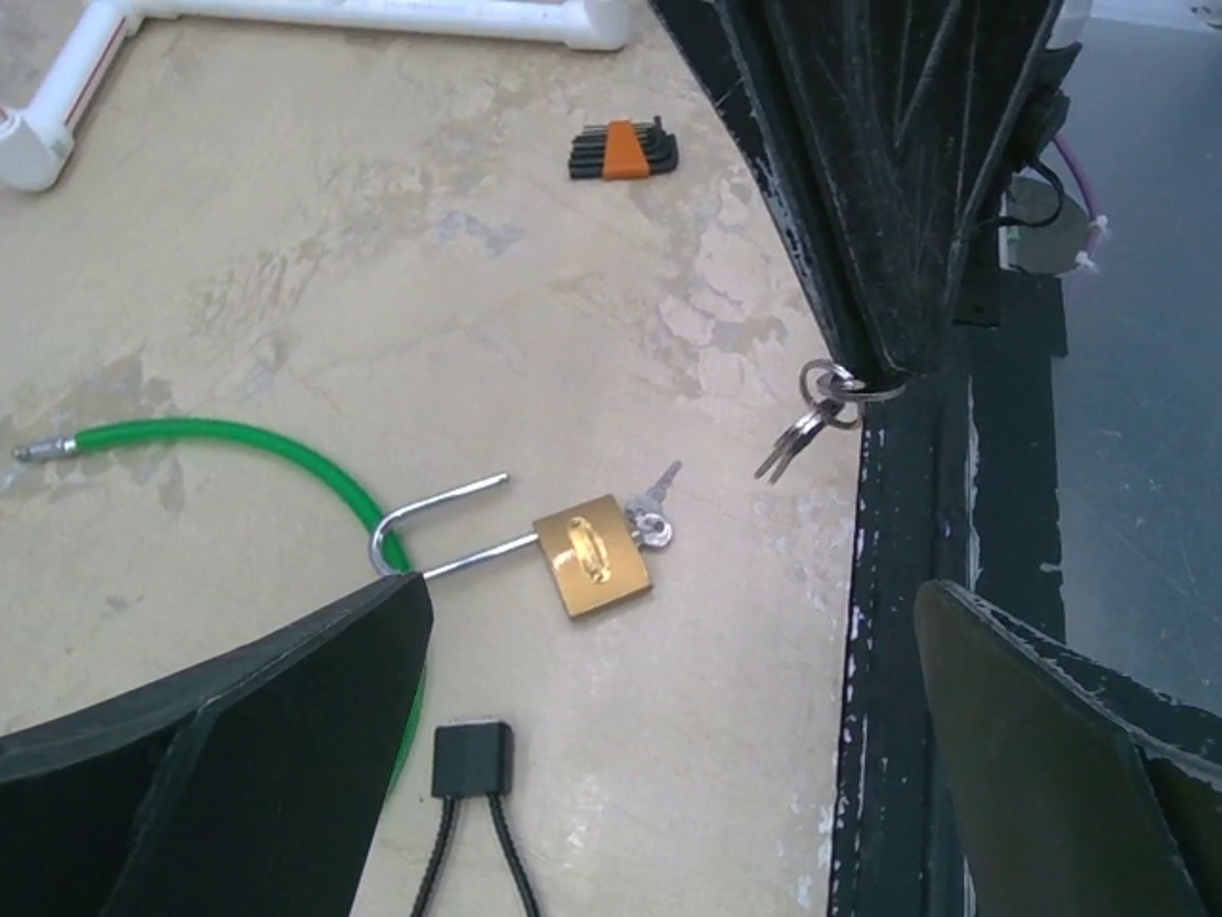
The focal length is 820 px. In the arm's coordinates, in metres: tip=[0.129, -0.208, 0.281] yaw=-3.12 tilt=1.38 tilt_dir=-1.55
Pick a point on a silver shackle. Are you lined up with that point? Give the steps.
Silver shackle: pixel (445, 501)
Going straight down, the gripper lands at: (680, 814)
Error right in the picture ≈ -0.132 m
Error up in the picture ≈ 0.158 m
Picture right, in the arm's axes = (cos(yaw), sin(yaw)) = (cos(-3.12), sin(-3.12)) = (-1.000, -0.022)
Picture up, in the arm's axes = (-sin(yaw), cos(yaw)) = (0.022, -1.000)
Move = error right × picture right + error up × picture up = -0.132 × (-1.000, -0.022) + 0.158 × (0.022, -1.000) = (0.135, -0.155) m
Goal = tip + move = (0.129, -0.208) + (0.135, -0.155) = (0.264, -0.363) m
Distance to move = √(0.135² + (-0.155)²) = 0.206 m
Lined up (within 0.02 m)? 0.206 ≥ 0.02, so no
